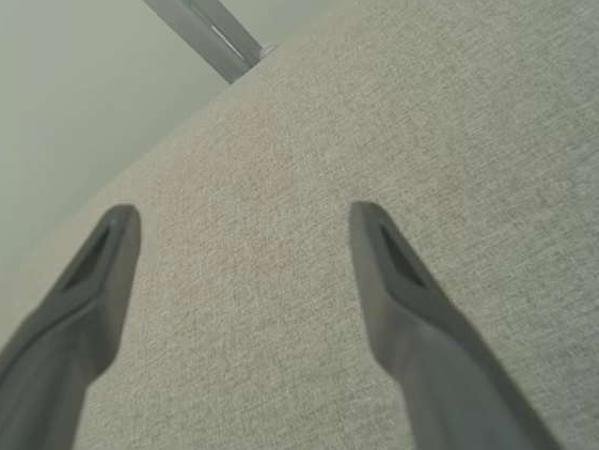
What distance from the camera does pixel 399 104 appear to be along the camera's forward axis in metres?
0.264

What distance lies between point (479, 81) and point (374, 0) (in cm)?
14.4

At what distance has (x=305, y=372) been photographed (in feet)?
0.703

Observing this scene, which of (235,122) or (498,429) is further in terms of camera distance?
(235,122)

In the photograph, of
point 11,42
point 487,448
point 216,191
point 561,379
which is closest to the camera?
point 487,448

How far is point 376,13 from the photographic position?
335 mm

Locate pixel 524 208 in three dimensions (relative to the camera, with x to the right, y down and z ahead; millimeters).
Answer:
(78, -6, 196)

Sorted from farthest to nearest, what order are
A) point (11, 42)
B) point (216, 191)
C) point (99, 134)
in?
point (99, 134) → point (11, 42) → point (216, 191)

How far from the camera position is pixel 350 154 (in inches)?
10.46

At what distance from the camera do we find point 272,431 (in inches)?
8.23

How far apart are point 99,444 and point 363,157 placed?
19.4cm

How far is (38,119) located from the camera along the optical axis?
2.445ft

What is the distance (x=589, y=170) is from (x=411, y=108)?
0.088 metres

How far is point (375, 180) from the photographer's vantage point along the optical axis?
9.65 inches

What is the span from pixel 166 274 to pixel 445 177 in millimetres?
168

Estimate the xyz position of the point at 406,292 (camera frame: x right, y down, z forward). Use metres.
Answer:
(0.016, 0.010, 0.087)

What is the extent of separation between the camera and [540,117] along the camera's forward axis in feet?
0.694

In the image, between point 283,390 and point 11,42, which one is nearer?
point 283,390

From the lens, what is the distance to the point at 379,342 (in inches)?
3.59

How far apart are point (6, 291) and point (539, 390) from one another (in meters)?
0.469

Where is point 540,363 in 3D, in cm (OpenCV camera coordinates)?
(7.0, 4.0, 16.9)

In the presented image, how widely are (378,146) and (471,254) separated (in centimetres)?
7.7

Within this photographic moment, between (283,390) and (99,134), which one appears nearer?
(283,390)
